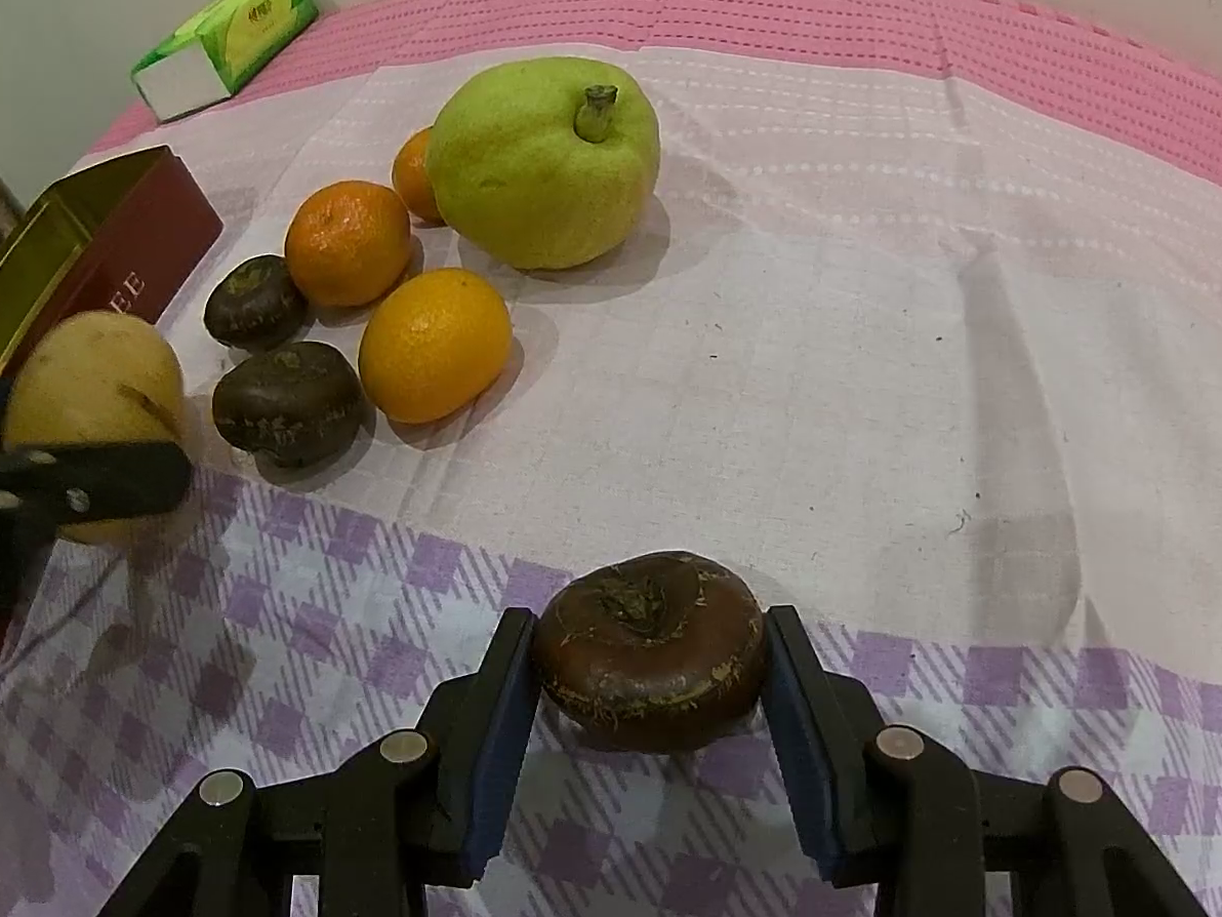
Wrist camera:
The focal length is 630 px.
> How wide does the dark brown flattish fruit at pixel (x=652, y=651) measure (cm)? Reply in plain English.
The real width of the dark brown flattish fruit at pixel (x=652, y=651) is roughly 3.8 cm.
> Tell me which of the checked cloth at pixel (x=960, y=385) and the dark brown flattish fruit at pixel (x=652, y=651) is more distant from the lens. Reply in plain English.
Comparing how far the checked cloth at pixel (x=960, y=385) and the dark brown flattish fruit at pixel (x=652, y=651) are from the camera, the farther is the checked cloth.
